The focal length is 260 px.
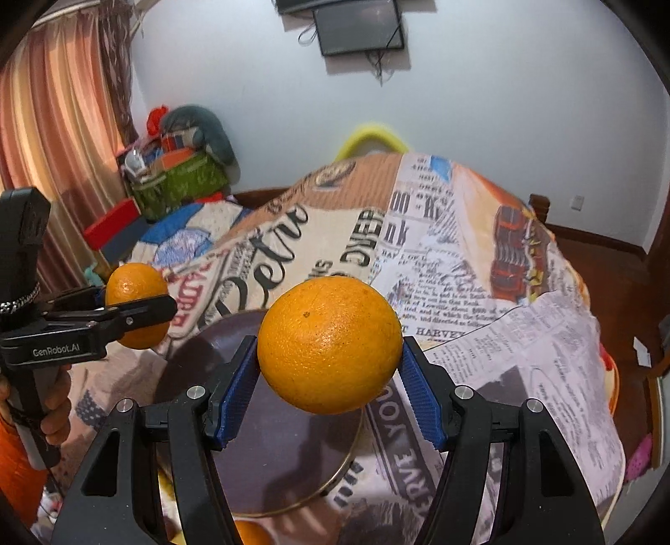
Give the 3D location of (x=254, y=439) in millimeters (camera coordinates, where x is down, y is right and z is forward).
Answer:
(129, -59, 174)

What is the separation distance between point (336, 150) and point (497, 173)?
89.2cm

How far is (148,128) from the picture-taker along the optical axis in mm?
1386

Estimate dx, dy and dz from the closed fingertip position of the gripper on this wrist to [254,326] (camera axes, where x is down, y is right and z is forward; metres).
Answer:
(0.011, -0.073, 0.116)

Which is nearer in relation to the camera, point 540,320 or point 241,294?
point 540,320

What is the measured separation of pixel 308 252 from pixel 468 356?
25.0 cm

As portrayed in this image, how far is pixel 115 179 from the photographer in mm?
1231

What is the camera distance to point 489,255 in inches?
11.96

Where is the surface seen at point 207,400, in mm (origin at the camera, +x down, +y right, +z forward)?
(38, -38, 69)

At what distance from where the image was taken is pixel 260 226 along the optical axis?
0.491m

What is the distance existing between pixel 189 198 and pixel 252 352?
1246 millimetres

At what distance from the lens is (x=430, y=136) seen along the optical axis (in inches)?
42.58

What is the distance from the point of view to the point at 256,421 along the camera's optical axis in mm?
186

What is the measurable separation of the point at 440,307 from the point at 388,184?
27.4 cm

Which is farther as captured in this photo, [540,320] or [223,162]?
[223,162]

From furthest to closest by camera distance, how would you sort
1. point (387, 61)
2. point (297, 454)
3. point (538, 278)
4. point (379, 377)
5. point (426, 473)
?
point (387, 61), point (538, 278), point (297, 454), point (426, 473), point (379, 377)

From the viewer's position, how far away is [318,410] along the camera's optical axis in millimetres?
93

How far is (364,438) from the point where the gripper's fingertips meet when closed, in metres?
0.092

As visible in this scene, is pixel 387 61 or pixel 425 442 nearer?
pixel 425 442

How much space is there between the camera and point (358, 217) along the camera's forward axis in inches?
15.57

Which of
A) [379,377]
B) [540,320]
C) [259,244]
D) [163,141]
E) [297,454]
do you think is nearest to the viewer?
[379,377]

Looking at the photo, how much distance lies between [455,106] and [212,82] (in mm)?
1399

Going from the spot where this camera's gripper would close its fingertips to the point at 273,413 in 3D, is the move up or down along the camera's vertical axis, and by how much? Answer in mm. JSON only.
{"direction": "down", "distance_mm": 75}

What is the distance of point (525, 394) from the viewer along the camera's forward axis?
0.159 m

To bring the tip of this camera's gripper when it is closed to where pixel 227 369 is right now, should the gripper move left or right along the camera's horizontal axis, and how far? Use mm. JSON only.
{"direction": "left", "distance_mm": 37}

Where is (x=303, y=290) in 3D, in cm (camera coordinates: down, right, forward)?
(0.5, -1.0, 10.9)

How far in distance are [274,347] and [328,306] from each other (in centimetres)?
2.6
